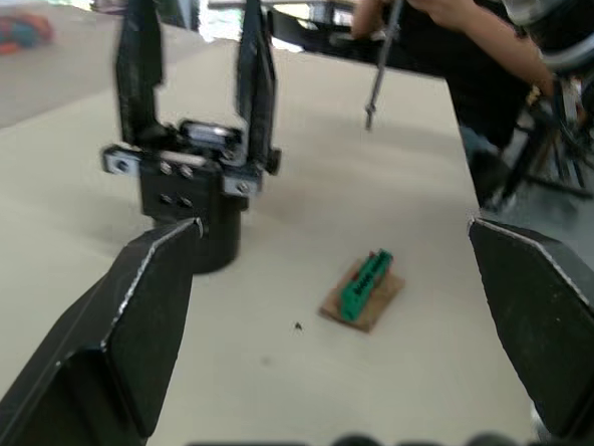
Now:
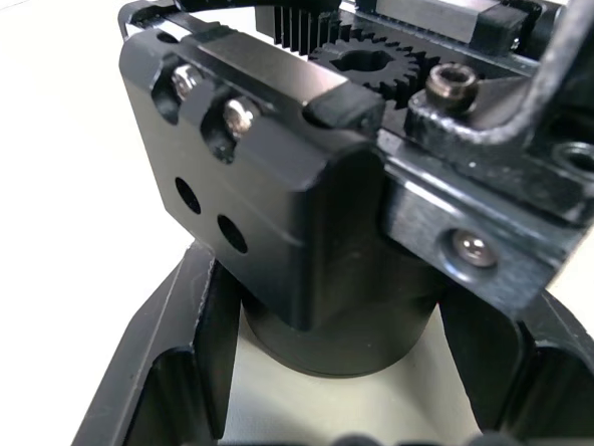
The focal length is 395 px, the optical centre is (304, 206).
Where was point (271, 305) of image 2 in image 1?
on the gripper
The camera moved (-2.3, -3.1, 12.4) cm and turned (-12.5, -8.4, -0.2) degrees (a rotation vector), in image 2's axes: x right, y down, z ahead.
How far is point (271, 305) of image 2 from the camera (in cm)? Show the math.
Match in image 1: it moves with the camera, so can't triangulate
Depth by eye ≈ 5.6 cm
